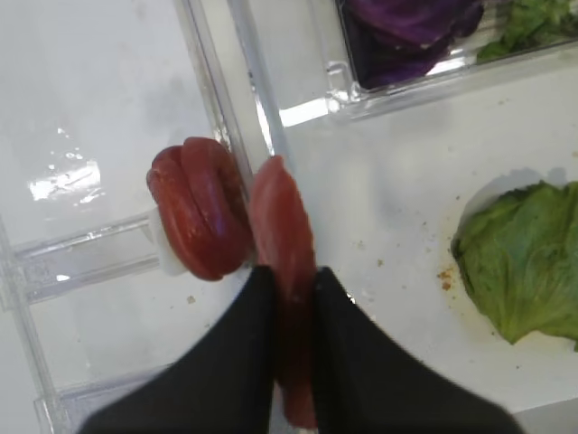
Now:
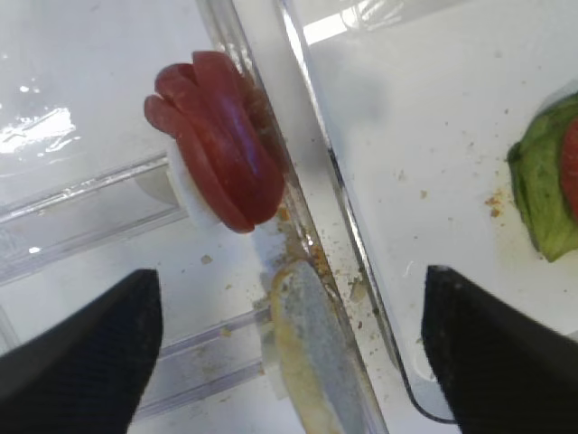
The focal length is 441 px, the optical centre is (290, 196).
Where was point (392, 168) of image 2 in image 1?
[352, 238]
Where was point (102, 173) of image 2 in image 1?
[118, 222]
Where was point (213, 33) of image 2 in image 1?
[211, 120]
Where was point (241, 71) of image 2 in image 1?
[231, 150]
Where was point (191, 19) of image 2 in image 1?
[196, 109]
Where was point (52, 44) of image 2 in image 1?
[93, 123]
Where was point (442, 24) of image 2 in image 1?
[399, 121]
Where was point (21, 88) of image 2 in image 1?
[67, 154]
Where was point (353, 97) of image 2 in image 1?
[321, 176]
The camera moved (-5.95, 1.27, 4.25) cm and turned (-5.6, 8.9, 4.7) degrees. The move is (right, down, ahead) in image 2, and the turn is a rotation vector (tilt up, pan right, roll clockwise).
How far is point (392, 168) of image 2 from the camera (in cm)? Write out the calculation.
In image 1: (352, 238)
Lens distortion: small
Without the rotation = (352, 238) rotated by (5.6, -8.9, -4.7) degrees = (284, 192)
Shift in x = 284 - 392 = -108 px
Pixels from centre = 284 - 290 = -6 px
Depth = (focal length * move right - pixels from centre * move ahead) / shift = (441 * (-5.95) - (-6) * 4.25) / (-108) = (-2623.95 - (-25.5)) / (-108) = -2598.45 / (-108) = 24.1 cm
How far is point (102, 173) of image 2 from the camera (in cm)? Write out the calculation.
In image 1: (118, 222)
Lens distortion: small
Without the rotation = (118, 222) rotated by (5.6, -8.9, -4.7) degrees = (35, 197)
Shift in x = 35 - 102 = -67 px
Pixels from centre = 35 - 290 = -255 px
Depth = (focal length * move right - pixels from centre * move ahead) / shift = (441 * (-5.95) - (-255) * 4.25) / (-67) = (-2623.95 - (-1083.75)) / (-67) = -1540.2 / (-67) = 23.0 cm
